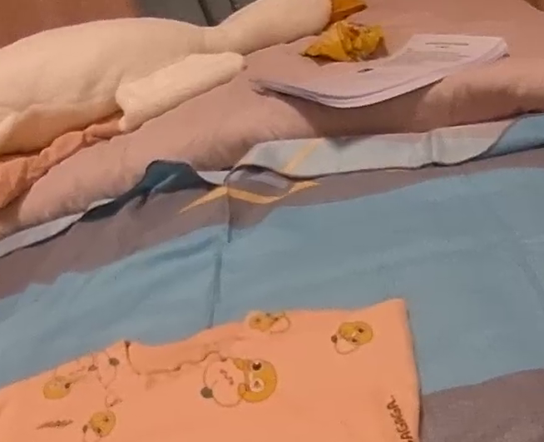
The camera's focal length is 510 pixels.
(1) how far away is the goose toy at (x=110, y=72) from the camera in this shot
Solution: That's 80.8 centimetres.
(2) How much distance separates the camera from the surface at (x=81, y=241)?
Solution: Roughly 58.3 centimetres from the viewpoint.
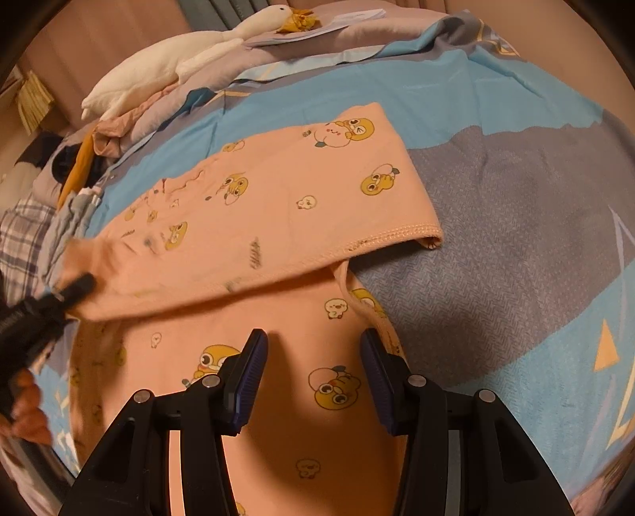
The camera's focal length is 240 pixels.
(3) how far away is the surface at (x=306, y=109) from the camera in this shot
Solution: That's 24.1 centimetres.
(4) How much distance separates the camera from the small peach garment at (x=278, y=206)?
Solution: Roughly 16.2 centimetres from the viewpoint.
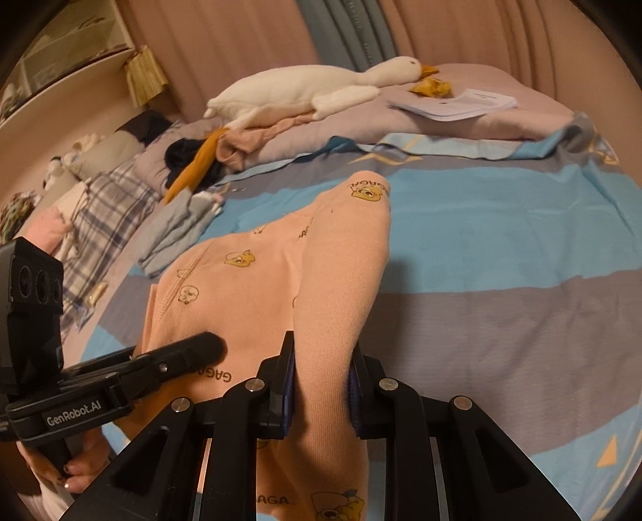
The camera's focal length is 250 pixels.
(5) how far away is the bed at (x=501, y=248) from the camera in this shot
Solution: That's 23.4 centimetres.
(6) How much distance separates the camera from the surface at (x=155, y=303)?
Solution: Roughly 13.5 centimetres from the viewpoint.
